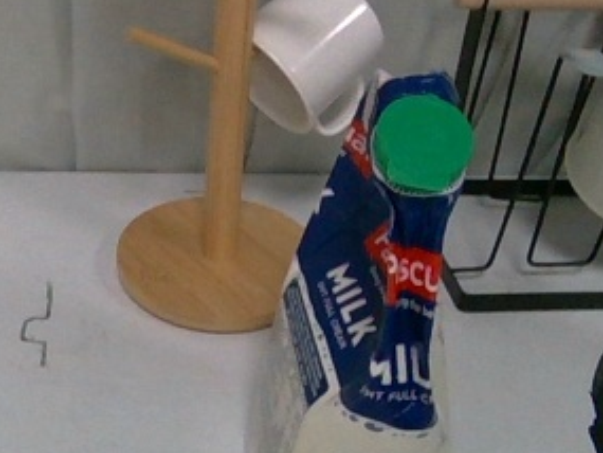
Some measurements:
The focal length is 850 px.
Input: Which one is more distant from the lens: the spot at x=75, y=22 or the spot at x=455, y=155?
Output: the spot at x=75, y=22
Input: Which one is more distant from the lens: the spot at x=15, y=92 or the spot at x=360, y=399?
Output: the spot at x=15, y=92
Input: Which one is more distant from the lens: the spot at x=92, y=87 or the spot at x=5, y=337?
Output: the spot at x=92, y=87
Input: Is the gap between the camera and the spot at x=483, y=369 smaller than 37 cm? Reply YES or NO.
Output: NO
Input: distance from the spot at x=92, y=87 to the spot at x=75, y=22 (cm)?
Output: 5.3 cm
